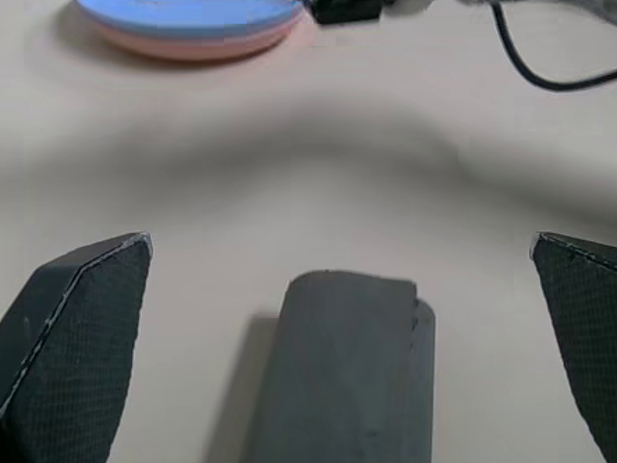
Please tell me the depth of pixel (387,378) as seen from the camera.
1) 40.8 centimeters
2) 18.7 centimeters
2) 18.7 centimeters
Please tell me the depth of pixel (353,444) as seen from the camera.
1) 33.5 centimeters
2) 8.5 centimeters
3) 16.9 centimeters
3) 16.9 centimeters
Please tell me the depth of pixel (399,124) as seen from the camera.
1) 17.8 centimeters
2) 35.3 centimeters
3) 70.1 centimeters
2) 35.3 centimeters
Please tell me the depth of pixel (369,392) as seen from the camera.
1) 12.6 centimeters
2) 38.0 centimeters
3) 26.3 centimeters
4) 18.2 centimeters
4) 18.2 centimeters
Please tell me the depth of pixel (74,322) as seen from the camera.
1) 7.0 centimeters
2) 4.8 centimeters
1) 7.0 centimeters
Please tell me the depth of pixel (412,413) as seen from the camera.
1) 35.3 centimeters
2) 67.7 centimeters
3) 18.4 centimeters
3) 18.4 centimeters
